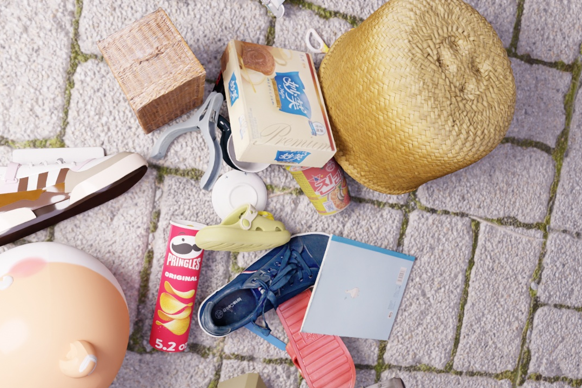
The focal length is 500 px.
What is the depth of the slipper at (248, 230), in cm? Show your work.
Edge pixels: (195, 235), (290, 235)
True size parallel to the image plane ≈ 16.5 cm
Size in pixels = 290 - 195 = 95 px
Distance = focal length · true size / size in pixels = 500 · 16.5 / 95 = 86.8 cm
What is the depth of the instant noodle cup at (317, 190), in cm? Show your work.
Edge pixels: (295, 166), (330, 215)
True size parallel to the image plane ≈ 11.0 cm
Size in pixels = √((330 - 295)² + (215 - 166)²) = 60 px
Distance = focal length · true size / size in pixels = 500 · 11.0 / 60 = 91.7 cm
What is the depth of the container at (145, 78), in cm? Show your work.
Edge pixels: (132, 23), (182, 115)
True size parallel to the image plane ≈ 16.2 cm
Size in pixels = √((182 - 132)² + (115 - 23)²) = 105 px
Distance = focal length · true size / size in pixels = 500 · 16.2 / 105 = 77.1 cm
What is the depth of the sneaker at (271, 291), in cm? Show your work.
Edge pixels: (197, 320), (329, 238)
True size parallel to the image plane ≈ 27.0 cm
Size in pixels = √((329 - 197)² + (320 - 238)²) = 155 px
Distance = focal length · true size / size in pixels = 500 · 27.0 / 155 = 87.1 cm
